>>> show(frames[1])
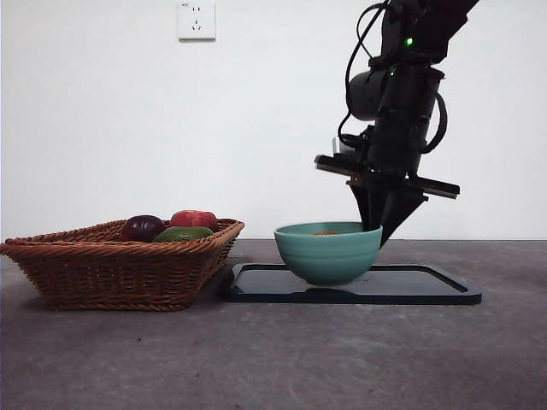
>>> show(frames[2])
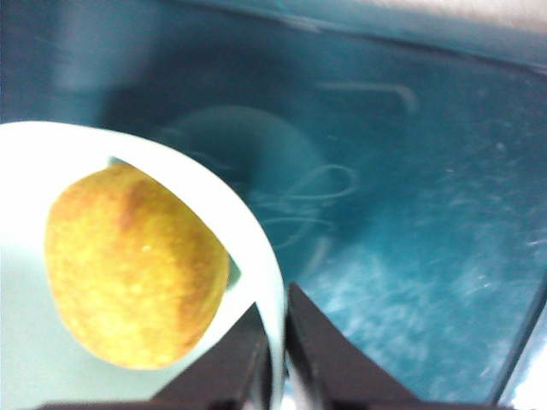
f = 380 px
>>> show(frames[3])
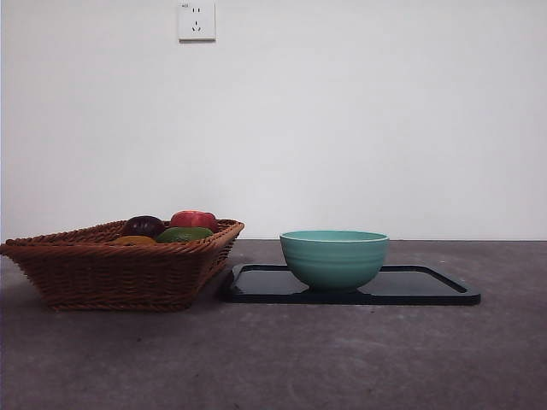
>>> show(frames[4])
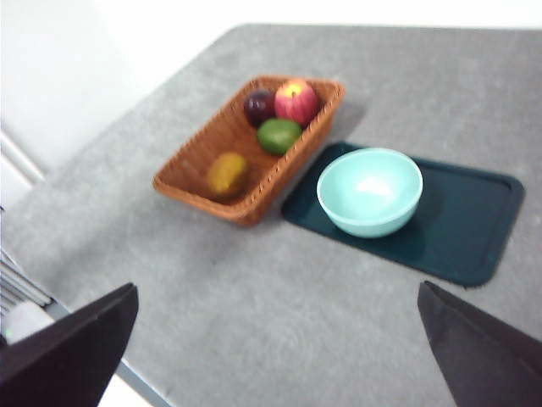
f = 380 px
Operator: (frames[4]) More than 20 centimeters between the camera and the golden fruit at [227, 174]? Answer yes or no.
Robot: yes
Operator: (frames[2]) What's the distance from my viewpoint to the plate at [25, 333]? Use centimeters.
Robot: Measured from the camera, the plate at [25, 333] is 13.5 centimeters away.
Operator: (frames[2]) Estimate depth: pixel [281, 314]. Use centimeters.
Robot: The depth of pixel [281, 314] is 10.1 centimeters.
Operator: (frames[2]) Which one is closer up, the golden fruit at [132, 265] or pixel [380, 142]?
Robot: Comparing how far the golden fruit at [132, 265] and pixel [380, 142] are from the camera, the nearer is the golden fruit at [132, 265].
